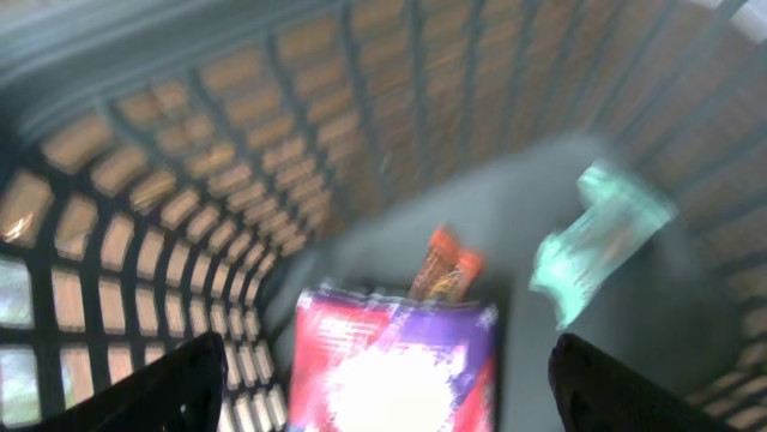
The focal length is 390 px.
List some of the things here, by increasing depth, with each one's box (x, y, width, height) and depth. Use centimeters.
- dark plastic basket: [0, 0, 767, 431], 20.7 cm
- red purple snack bag: [289, 288, 208, 144], 24.5 cm
- brown orange object: [425, 250, 59, 52], 31.4 cm
- light green wrapper: [530, 161, 147, 169], 31.5 cm
- brown orange object: [410, 227, 50, 73], 32.9 cm

